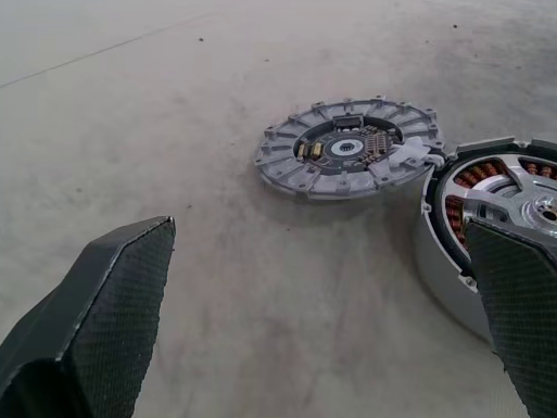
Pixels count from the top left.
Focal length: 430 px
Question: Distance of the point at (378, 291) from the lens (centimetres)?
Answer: 17.3cm.

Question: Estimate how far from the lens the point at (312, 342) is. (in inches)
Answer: 6.3in.

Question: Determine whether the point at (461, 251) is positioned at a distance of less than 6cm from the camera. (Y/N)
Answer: N.

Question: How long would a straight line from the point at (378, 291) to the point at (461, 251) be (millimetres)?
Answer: 39mm.

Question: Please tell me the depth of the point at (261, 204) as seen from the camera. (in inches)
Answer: 8.1in.

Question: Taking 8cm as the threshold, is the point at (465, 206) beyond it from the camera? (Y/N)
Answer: Y.

